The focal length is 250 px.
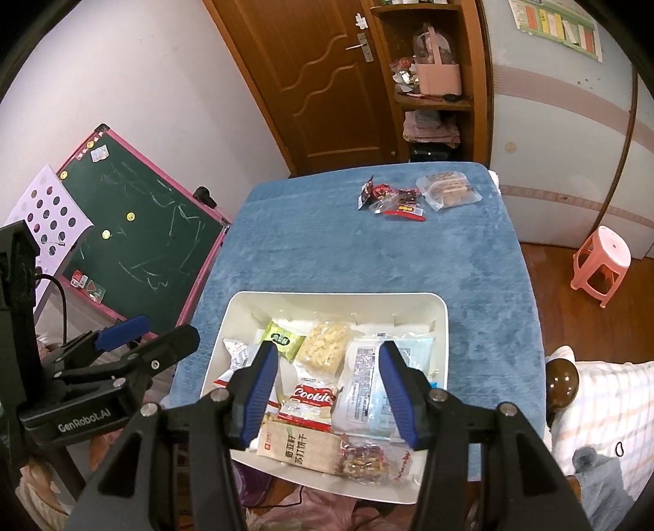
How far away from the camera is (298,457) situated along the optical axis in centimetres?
26.1

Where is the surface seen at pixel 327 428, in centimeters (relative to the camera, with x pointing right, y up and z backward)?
(-0.1, -18.2, -27.0)

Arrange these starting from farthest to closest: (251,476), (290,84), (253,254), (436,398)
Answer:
1. (290,84)
2. (251,476)
3. (253,254)
4. (436,398)

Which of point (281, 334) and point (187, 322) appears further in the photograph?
point (187, 322)

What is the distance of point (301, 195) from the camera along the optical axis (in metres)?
0.60

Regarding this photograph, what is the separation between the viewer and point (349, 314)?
14.15 inches

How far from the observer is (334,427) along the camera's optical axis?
0.914ft

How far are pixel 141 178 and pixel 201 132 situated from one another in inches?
21.88

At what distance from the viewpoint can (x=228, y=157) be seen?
120.1cm

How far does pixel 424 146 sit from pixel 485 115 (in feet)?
1.47

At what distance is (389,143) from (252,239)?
1.32m

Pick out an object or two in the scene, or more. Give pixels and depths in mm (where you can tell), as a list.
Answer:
- white bin (443,326): 268 mm
- green chalkboard (135,237): 609 mm
- clear biscuit bag (447,189)
- blue-covered table (327,253): 474 mm
- red Cookie pack (310,402): 298 mm
- pink stool (603,261)

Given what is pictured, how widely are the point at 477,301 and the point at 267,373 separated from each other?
13.65 inches

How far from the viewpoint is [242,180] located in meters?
1.34

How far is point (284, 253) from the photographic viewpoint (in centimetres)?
51.1

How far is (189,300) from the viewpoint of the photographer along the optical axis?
0.74m

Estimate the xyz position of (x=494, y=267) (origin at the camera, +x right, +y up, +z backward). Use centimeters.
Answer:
(27.9, 2.3, -35.2)
